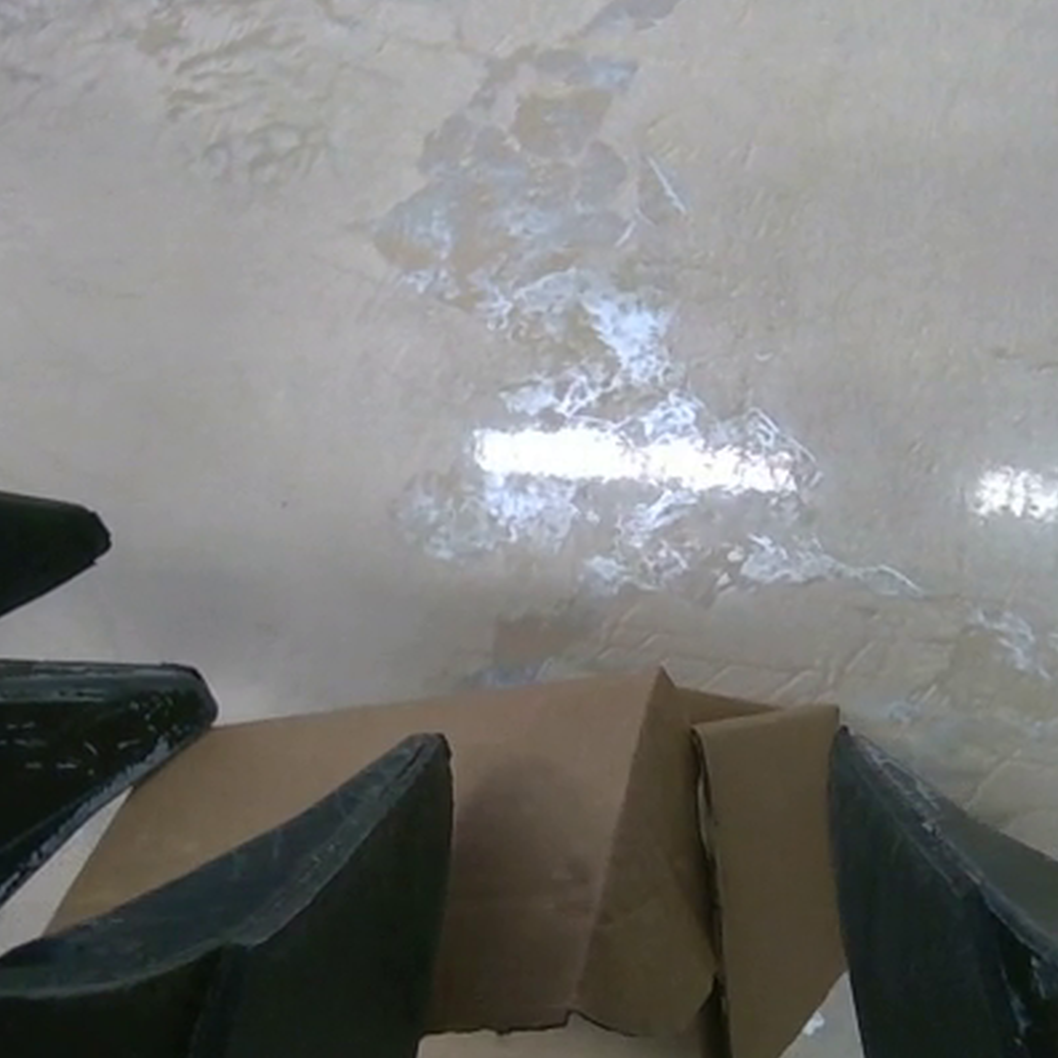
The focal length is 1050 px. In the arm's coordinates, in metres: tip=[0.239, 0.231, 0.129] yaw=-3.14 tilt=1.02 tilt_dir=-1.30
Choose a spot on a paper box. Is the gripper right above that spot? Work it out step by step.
Paper box: pixel (640, 923)
Spot straight below the gripper: (637, 757)
Offset right in the picture ≈ 0.005 m
Offset up in the picture ≈ -0.021 m
Picture right, in the arm's axes = (cos(yaw), sin(yaw)) = (cos(-3.14), sin(-3.14)) = (-1.000, -0.002)
Picture up, in the arm's axes = (-sin(yaw), cos(yaw)) = (0.002, -1.000)
Move = offset right × picture right + offset up × picture up = 0.005 × (-1.000, -0.002) + (-0.021) × (0.002, -1.000) = (-0.005, 0.021) m
Goal = tip + move = (0.239, 0.231) + (-0.005, 0.021) = (0.234, 0.252) m
Distance to move = √((-0.005)² + 0.021²) = 0.022 m
Lined up (within 0.02 m)? 0.022 ≥ 0.02, so no
